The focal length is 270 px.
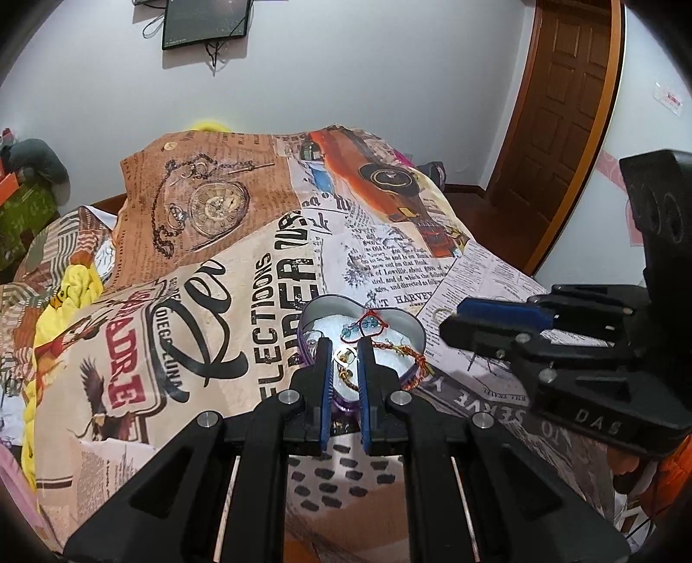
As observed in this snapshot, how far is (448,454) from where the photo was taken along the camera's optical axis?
0.175 ft

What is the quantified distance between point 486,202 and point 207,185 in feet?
7.13

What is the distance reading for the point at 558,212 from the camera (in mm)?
894

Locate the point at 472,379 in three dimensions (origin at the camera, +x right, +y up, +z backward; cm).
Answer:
(11.0, -8.8, -20.3)

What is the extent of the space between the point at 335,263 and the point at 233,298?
12.0 cm

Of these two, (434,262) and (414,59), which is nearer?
(434,262)

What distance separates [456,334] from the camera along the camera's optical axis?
129 millimetres

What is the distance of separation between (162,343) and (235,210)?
336mm

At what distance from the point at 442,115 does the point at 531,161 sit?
75.1 centimetres

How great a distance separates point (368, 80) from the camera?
115.6 cm

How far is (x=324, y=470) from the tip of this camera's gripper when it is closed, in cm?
8.7

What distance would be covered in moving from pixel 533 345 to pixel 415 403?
0.06 meters

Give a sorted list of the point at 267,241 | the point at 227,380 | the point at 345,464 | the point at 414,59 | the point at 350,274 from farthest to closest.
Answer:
the point at 414,59 > the point at 267,241 > the point at 350,274 > the point at 227,380 > the point at 345,464

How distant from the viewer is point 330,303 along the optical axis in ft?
0.73

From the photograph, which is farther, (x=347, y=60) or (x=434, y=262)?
(x=347, y=60)

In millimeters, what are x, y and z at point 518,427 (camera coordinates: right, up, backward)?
(131, -113, -148)

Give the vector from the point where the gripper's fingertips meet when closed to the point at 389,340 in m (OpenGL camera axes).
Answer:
(0.035, -0.015, -0.080)

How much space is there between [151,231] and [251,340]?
38.7 centimetres

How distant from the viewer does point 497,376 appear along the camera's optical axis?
0.660 ft

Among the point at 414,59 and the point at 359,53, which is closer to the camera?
the point at 359,53

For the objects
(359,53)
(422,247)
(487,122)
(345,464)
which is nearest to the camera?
(345,464)

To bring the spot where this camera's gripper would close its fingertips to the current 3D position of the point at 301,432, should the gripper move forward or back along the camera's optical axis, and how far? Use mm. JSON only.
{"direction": "back", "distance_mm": 62}

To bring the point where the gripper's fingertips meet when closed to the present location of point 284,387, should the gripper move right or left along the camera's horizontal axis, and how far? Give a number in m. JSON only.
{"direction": "left", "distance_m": 0.048}

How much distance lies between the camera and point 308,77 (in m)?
1.05

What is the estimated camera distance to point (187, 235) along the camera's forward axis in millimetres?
422

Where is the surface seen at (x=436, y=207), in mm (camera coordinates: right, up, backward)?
(218, 174, -608)

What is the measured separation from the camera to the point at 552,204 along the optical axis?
54.70 inches
